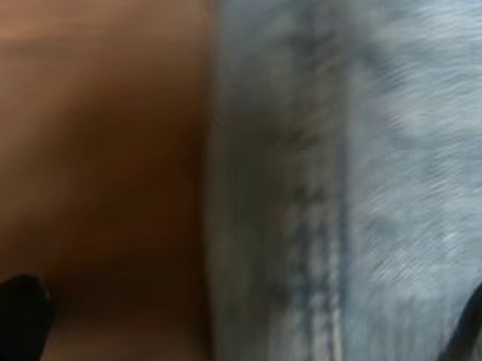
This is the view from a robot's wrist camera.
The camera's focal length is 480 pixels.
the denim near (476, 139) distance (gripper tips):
54 mm
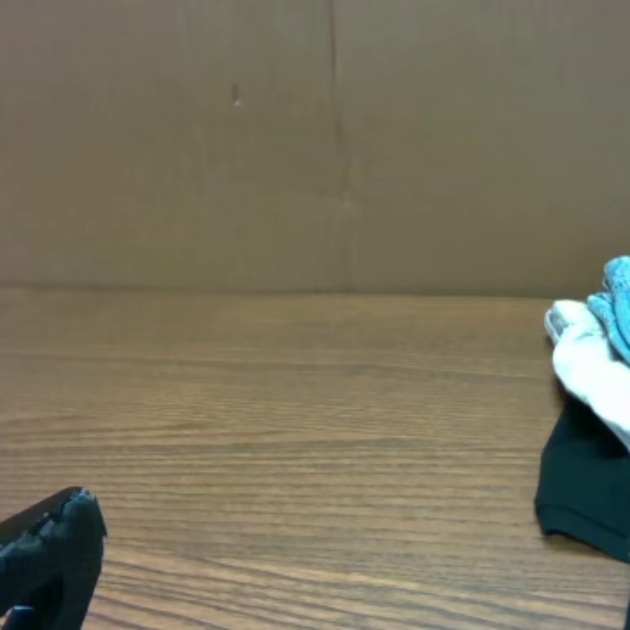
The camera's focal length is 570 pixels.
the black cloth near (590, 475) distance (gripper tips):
289 mm
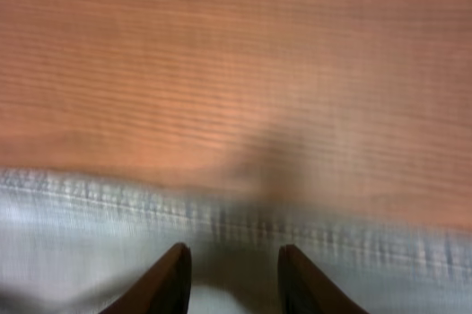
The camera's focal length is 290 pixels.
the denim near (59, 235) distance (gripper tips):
118 mm
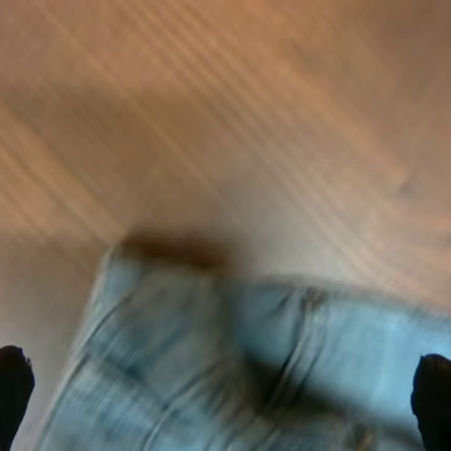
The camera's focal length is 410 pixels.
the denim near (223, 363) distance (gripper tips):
102 mm
